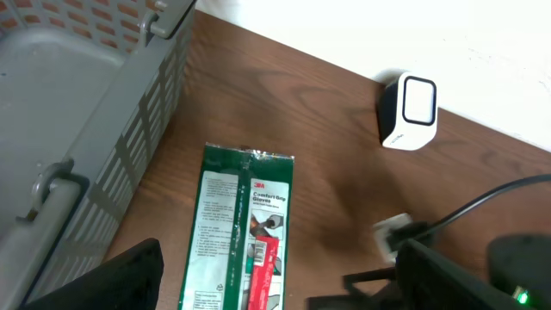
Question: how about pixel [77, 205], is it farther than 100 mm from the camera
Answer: Yep

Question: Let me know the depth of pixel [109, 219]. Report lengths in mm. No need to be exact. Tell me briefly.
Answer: I'd estimate 281 mm.

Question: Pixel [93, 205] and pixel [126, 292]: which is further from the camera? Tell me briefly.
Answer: Pixel [93, 205] is farther.

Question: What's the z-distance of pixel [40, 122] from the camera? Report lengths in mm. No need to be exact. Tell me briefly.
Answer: It's about 369 mm away.

